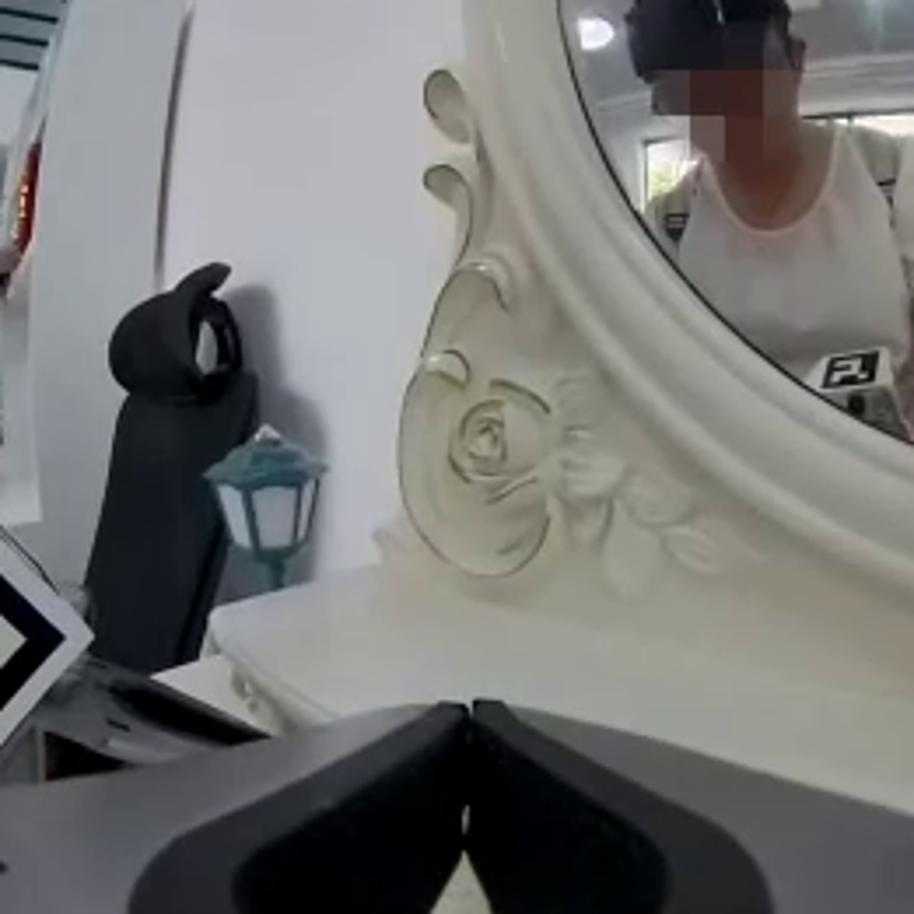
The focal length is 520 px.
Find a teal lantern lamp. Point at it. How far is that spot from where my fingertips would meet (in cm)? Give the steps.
Where the fingertips would meet: at (450, 690), depth ≈ 10.7 cm
Teal lantern lamp: at (264, 485), depth ≈ 32.5 cm
Ahead = object depth − fingertip depth = 32.5 − 10.7 = 21.8 cm
Right of the fingertips ≈ -13.4 cm
Down from the fingertips ≈ -2.6 cm
Total distance = √(ahead² + right² + down²) = √(21.8² + (-13.4)² + (-2.6)²) = 25.7 cm
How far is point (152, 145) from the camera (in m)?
0.920
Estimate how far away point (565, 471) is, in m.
0.267
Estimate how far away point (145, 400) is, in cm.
73.2
